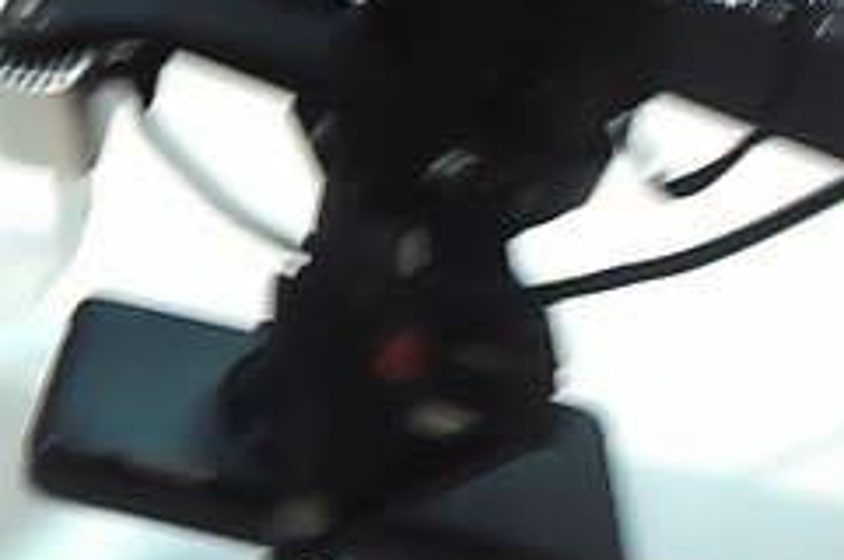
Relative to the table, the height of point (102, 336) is 6cm.
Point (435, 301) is 14cm above the table.
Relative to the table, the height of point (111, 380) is 6cm.
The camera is 33cm above the table.
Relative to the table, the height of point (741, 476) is 0cm.
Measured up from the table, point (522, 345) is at 14cm.
